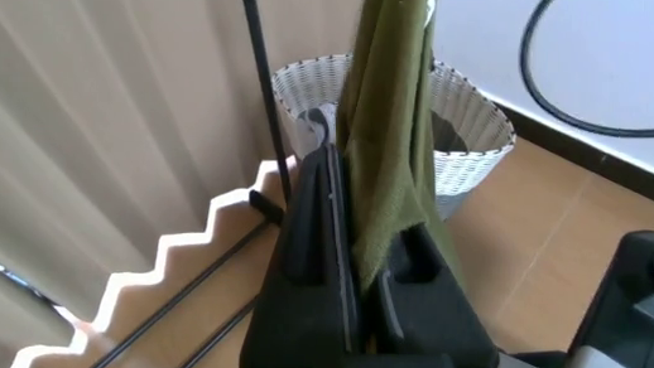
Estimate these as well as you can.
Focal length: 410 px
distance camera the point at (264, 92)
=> 79.3 cm
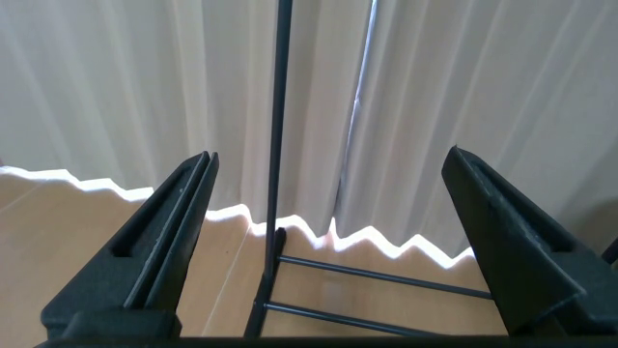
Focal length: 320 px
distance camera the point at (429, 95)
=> 76.5 cm
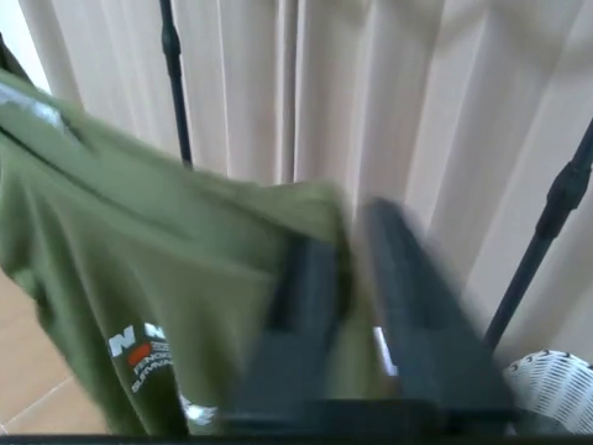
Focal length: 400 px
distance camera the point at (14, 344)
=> 116.9 cm
